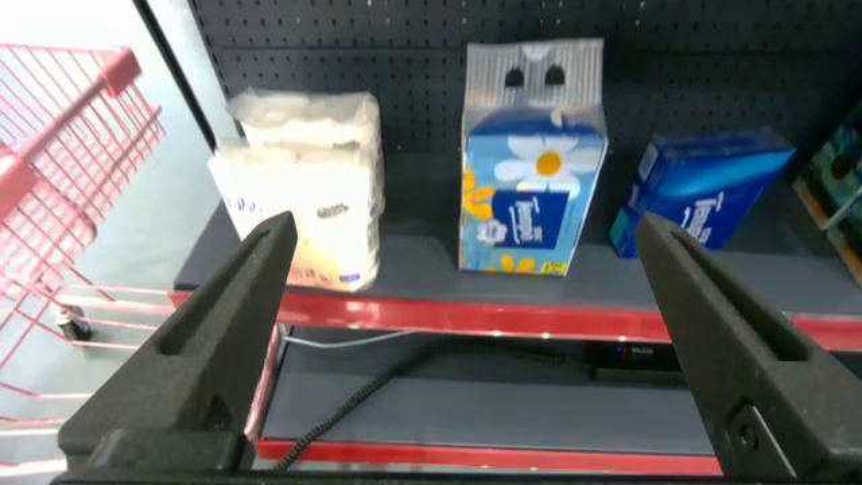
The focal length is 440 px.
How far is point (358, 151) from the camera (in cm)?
46.3
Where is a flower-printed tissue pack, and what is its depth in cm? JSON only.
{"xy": [534, 135], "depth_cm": 41.2}
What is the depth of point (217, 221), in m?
0.628
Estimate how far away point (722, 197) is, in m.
0.508
